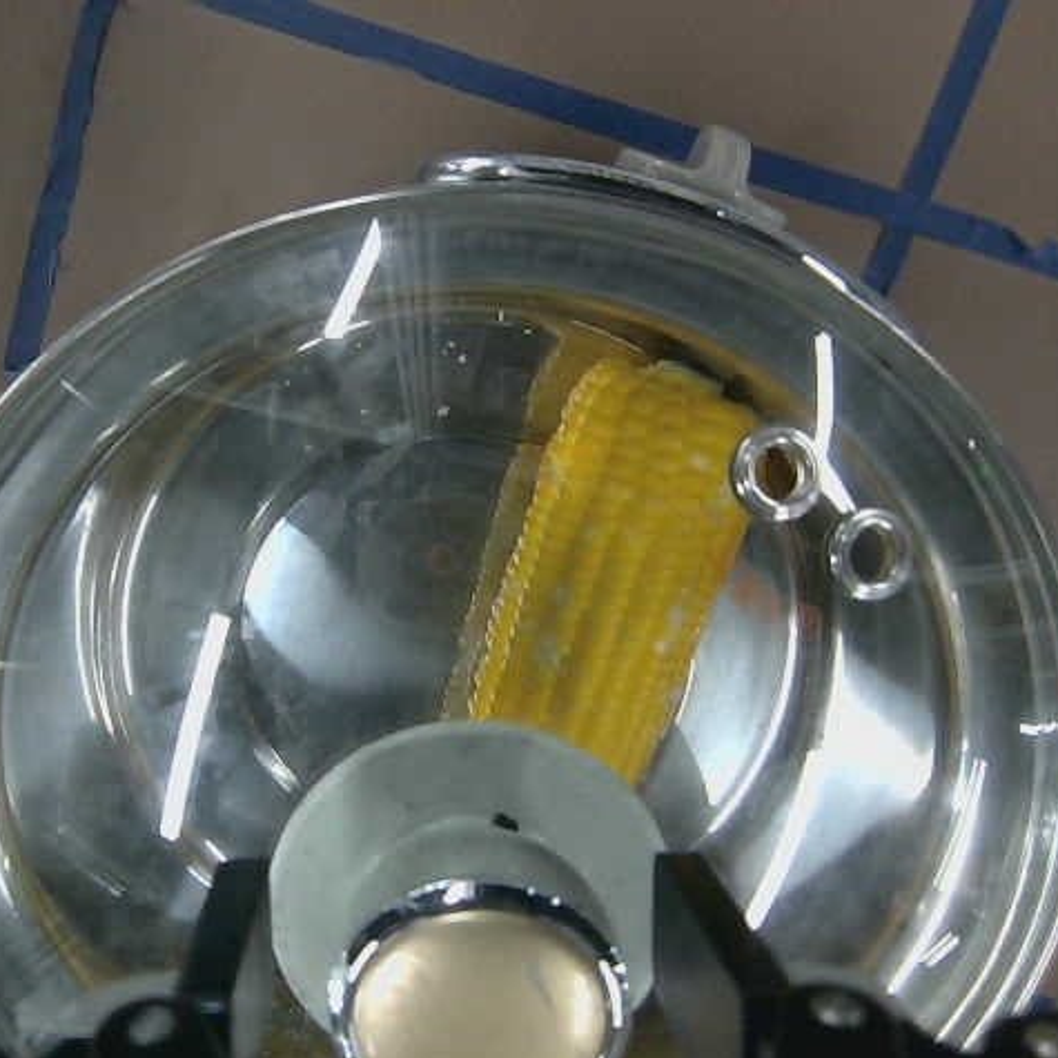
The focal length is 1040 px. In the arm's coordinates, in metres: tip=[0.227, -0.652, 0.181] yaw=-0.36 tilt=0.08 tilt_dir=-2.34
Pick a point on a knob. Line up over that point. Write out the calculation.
Knob: at (482, 1003)
Spot straight below the gripper: (459, 907)
Error right in the picture ≈ 0.003 m
Error up in the picture ≈ -0.007 m
Picture right, in the arm's axes = (cos(yaw), sin(yaw)) = (cos(-0.36), sin(-0.36)) = (0.936, -0.352)
Picture up, in the arm's axes = (-sin(yaw), cos(yaw)) = (0.352, 0.936)
Move = error right × picture right + error up × picture up = 0.003 × (0.936, -0.352) + (-0.007) × (0.352, 0.936) = (0.000, -0.008) m
Goal = tip + move = (0.227, -0.652) + (0.000, -0.008) = (0.227, -0.660) m
Length of the move = √(0.000² + (-0.008)²) = 0.008 m
Already lined up (within 0.02 m)? 0.008 < 0.02, so yes
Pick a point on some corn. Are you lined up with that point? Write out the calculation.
Corn: at (613, 578)
Spot straight below the gripper: (459, 907)
Error right in the picture ≈ 0.039 m
Error up in the picture ≈ 0.033 m
Picture right, in the arm's axes = (cos(yaw), sin(yaw)) = (cos(-0.36), sin(-0.36)) = (0.936, -0.352)
Picture up, in the arm's axes = (-sin(yaw), cos(yaw)) = (0.352, 0.936)
Move = error right × picture right + error up × picture up = 0.039 × (0.936, -0.352) + 0.033 × (0.352, 0.936) = (0.048, 0.017) m
Goal = tip + move = (0.227, -0.652) + (0.048, 0.017) = (0.275, -0.635) m
Length of the move = √(0.048² + 0.017²) = 0.051 m
Lined up (within 0.02 m)? 0.051 ≥ 0.02, so no
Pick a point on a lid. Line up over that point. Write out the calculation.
Lid: at (112, 669)
Spot straight below the gripper: (459, 907)
Error right in the picture ≈ -0.080 m
Error up in the picture ≈ 0.009 m
Picture right, in the arm's axes = (cos(yaw), sin(yaw)) = (cos(-0.36), sin(-0.36)) = (0.936, -0.352)
Picture up, in the arm's axes = (-sin(yaw), cos(yaw)) = (0.352, 0.936)
Move = error right × picture right + error up × picture up = -0.080 × (0.936, -0.352) + 0.009 × (0.352, 0.936) = (-0.072, 0.037) m
Goal = tip + move = (0.227, -0.652) + (-0.072, 0.037) = (0.155, -0.615) m
Length of the move = √((-0.072)² + 0.037²) = 0.081 m
Already lined up (within 0.02 m)? 0.081 ≥ 0.02, so no
